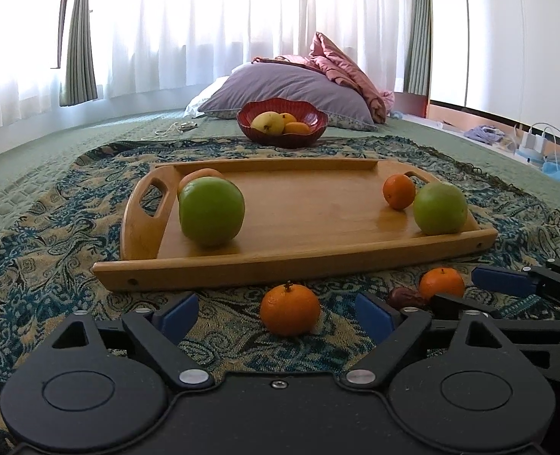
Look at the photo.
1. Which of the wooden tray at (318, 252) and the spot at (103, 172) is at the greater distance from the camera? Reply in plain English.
Of the wooden tray at (318, 252) and the spot at (103, 172), the one with the larger depth is the spot at (103, 172).
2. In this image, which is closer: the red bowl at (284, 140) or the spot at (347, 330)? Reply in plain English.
Between the red bowl at (284, 140) and the spot at (347, 330), the one closer to the camera is the spot at (347, 330).
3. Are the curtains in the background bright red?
No, they're white and green
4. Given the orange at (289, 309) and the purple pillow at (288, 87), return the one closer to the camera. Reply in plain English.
The orange at (289, 309) and the purple pillow at (288, 87) differ in depth, and the closer of them is the orange.
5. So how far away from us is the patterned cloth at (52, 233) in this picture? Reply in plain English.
The range from the camera to the patterned cloth at (52, 233) is 253 mm.
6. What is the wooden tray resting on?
A patterned cloth on the bed
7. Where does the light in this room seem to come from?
Bright daylight comes through the sheer white curtains at the back.
